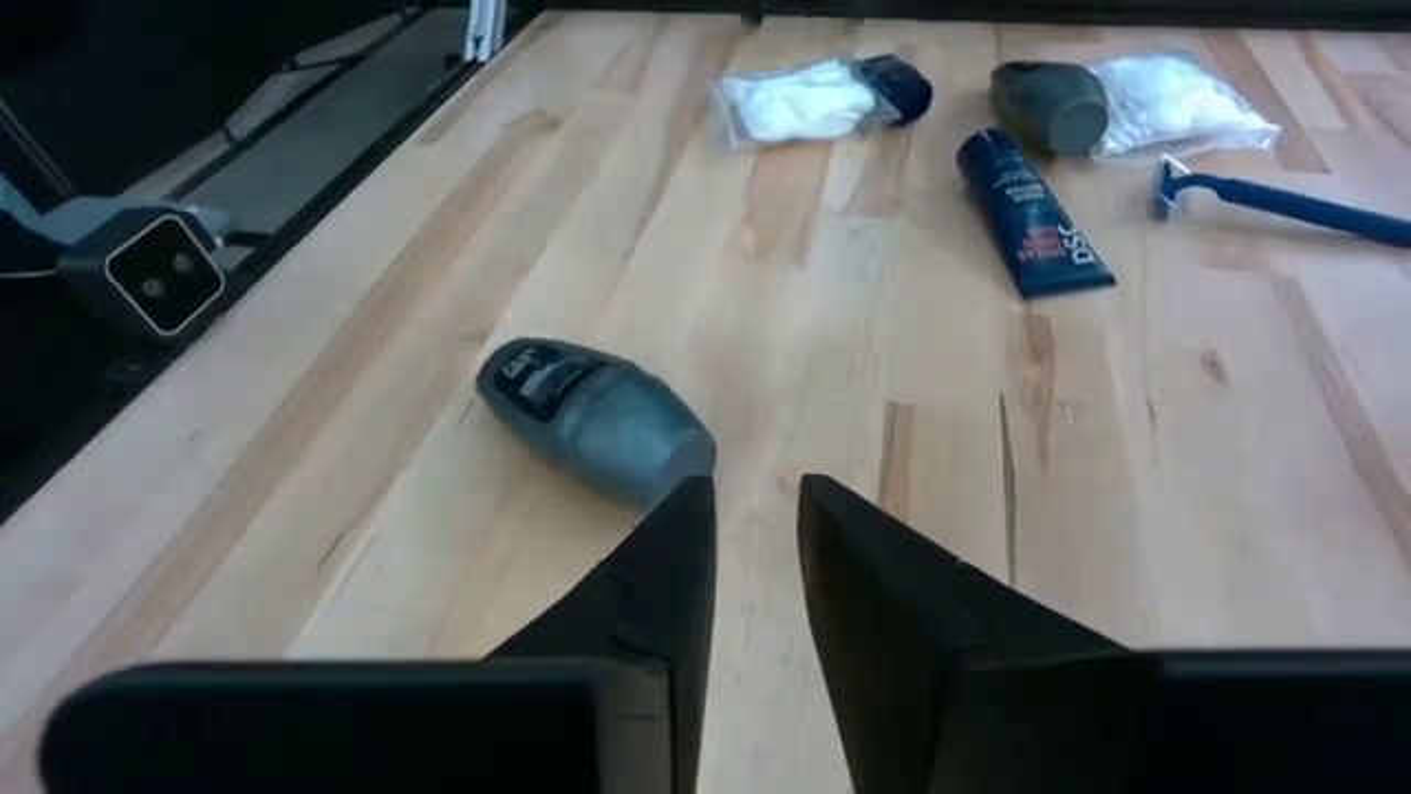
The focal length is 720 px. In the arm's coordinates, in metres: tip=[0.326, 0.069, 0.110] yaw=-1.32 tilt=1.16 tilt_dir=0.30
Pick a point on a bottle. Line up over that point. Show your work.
Bottle: pixel (596, 415)
Spot straight below the gripper: (786, 778)
Error right in the image ~ -0.054 m
Error up in the image ~ 0.100 m
Image right, in the arm's axes = (cos(yaw), sin(yaw)) = (cos(-1.32), sin(-1.32)) = (0.248, -0.969)
Image up, in the arm's axes = (-sin(yaw), cos(yaw)) = (0.969, 0.248)
Move = error right * image right + error up * image up = -0.054 * (0.248, -0.969) + 0.100 * (0.969, 0.248) = (0.084, 0.077) m
Target = tip + move = (0.326, 0.069) + (0.084, 0.077) = (0.410, 0.146) m
Distance to move = sqrt(0.084**2 + 0.077**2) = 0.114 m
Lined up before moving (within 0.02 m)? 0.114 >= 0.02, so no
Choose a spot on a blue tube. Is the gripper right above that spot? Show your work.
Blue tube: pixel (1032, 210)
Spot straight below the gripper: (786, 778)
Error right in the image ~ 0.137 m
Error up in the image ~ 0.241 m
Image right, in the arm's axes = (cos(yaw), sin(yaw)) = (cos(-1.32), sin(-1.32)) = (0.248, -0.969)
Image up, in the arm's axes = (-sin(yaw), cos(yaw)) = (0.969, 0.248)
Move = error right * image right + error up * image up = 0.137 * (0.248, -0.969) + 0.241 * (0.969, 0.248) = (0.268, -0.073) m
Target = tip + move = (0.326, 0.069) + (0.268, -0.073) = (0.594, -0.004) m
Distance to move = sqrt(0.268**2 + (-0.073)**2) = 0.278 m
Lined up (within 0.02 m)? 0.278 >= 0.02, so no
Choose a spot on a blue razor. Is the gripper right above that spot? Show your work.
Blue razor: pixel (1277, 204)
Spot straight below the gripper: (786, 778)
Error right in the image ~ 0.257 m
Error up in the image ~ 0.247 m
Image right, in the arm's axes = (cos(yaw), sin(yaw)) = (cos(-1.32), sin(-1.32)) = (0.248, -0.969)
Image up, in the arm's axes = (-sin(yaw), cos(yaw)) = (0.969, 0.248)
Move = error right * image right + error up * image up = 0.257 * (0.248, -0.969) + 0.247 * (0.969, 0.248) = (0.303, -0.188) m
Target = tip + move = (0.326, 0.069) + (0.303, -0.188) = (0.629, -0.119) m
Distance to move = sqrt(0.303**2 + (-0.188)**2) = 0.357 m
Lined up (within 0.02 m)? 0.357 >= 0.02, so no
